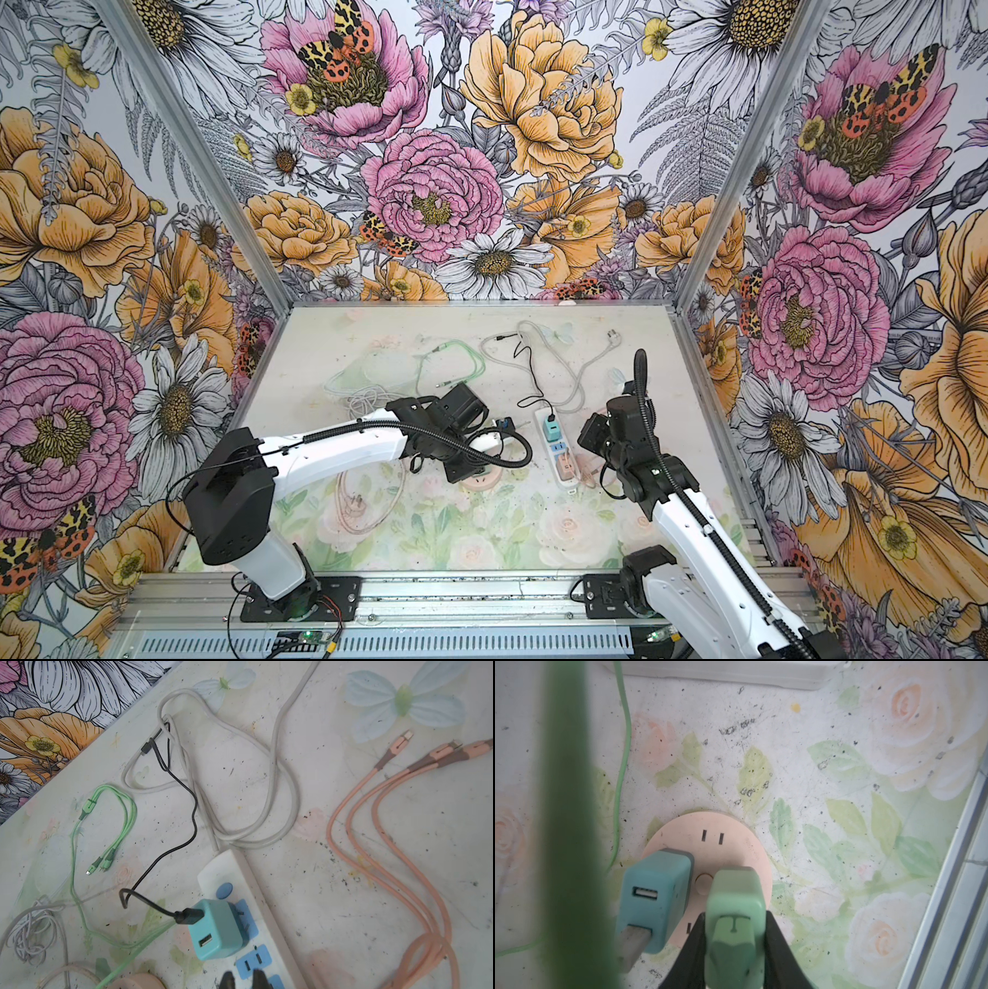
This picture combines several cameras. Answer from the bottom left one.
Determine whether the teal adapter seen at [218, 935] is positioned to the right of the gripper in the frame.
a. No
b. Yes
a.

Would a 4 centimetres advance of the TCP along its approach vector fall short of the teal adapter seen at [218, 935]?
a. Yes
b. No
a.

